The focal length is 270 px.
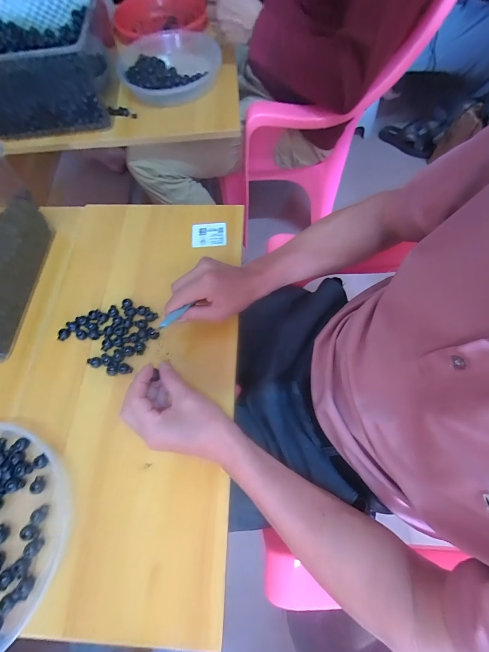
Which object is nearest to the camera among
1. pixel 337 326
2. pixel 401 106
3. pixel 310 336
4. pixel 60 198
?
pixel 337 326

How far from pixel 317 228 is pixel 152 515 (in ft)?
1.48

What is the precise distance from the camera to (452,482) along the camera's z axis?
21.1cm

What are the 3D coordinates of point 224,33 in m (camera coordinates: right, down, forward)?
(-0.042, -0.623, 0.575)

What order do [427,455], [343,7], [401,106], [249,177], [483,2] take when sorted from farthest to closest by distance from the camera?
1. [401,106]
2. [483,2]
3. [249,177]
4. [343,7]
5. [427,455]

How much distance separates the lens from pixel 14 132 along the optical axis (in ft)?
1.89

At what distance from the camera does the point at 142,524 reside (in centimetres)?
33.7

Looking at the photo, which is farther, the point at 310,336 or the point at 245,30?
the point at 245,30

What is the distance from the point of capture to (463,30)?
3.021ft

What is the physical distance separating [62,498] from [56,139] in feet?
2.22

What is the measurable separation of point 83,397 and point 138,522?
178mm

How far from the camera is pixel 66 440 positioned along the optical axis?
0.35 meters

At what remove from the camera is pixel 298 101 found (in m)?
0.60

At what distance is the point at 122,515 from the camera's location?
336 mm

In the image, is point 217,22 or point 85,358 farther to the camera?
point 217,22

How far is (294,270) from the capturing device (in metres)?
0.40

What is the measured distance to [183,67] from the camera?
0.62m

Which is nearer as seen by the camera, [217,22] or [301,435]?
[301,435]

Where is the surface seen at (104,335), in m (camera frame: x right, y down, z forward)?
(-0.208, 0.014, 0.400)

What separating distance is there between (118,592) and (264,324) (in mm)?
382

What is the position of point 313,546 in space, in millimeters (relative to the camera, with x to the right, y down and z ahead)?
(67, 214, 261)

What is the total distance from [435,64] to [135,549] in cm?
164.0

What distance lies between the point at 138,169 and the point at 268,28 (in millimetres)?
407
